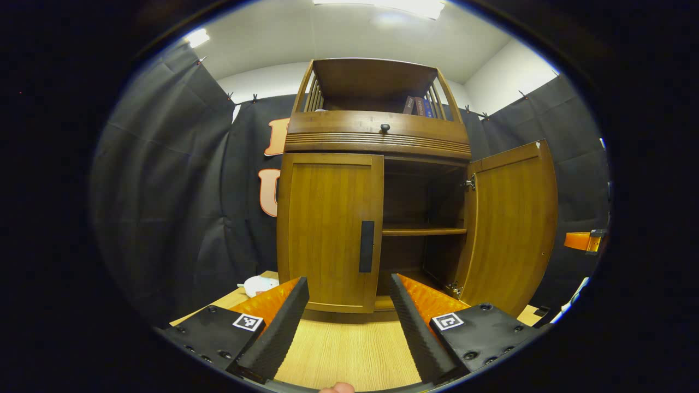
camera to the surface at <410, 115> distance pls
467 mm
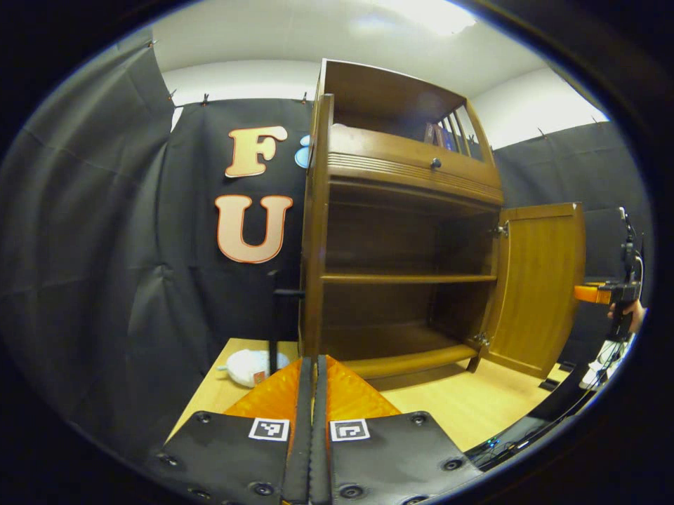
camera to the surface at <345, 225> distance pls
777 mm
